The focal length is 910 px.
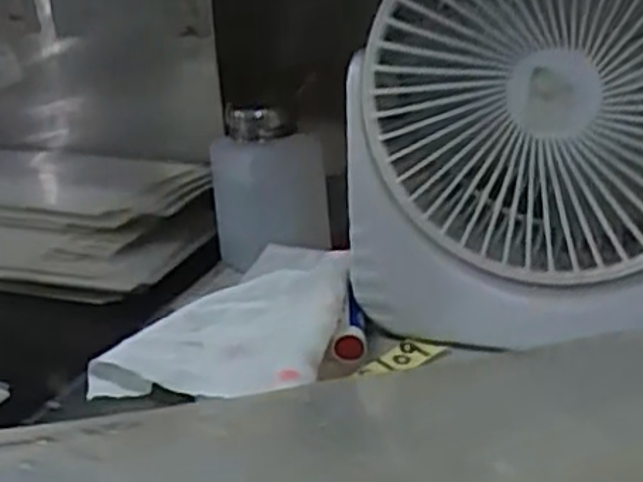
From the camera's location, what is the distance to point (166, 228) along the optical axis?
565mm

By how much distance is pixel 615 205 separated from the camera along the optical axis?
0.44 m

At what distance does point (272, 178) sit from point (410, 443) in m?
0.26

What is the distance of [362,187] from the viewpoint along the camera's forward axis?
1.493 ft

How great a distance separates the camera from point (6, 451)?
11.58 inches

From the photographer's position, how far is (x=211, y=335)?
436 mm

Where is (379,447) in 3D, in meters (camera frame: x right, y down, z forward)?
(0.019, 0.066, 0.291)

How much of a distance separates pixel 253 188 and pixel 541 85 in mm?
191

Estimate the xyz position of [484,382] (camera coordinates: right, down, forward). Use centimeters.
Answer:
(5.9, 5.2, 33.5)

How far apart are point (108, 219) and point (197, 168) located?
105 millimetres

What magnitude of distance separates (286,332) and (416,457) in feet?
0.51

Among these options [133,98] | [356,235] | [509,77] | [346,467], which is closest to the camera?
[346,467]

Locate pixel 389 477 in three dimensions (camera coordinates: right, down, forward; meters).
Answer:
(0.021, 0.072, 0.274)

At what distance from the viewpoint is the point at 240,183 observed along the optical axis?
539mm

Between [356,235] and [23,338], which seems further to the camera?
[23,338]

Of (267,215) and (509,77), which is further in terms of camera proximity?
(267,215)

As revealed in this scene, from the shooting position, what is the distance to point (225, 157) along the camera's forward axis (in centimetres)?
53.9

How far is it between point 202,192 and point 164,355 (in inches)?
8.00

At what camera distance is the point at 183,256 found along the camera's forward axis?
570 mm

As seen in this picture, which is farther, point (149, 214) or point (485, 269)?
point (149, 214)

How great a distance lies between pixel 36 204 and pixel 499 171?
29.6 centimetres

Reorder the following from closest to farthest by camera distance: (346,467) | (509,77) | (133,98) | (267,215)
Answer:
(346,467), (509,77), (267,215), (133,98)

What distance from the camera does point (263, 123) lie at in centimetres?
52.1
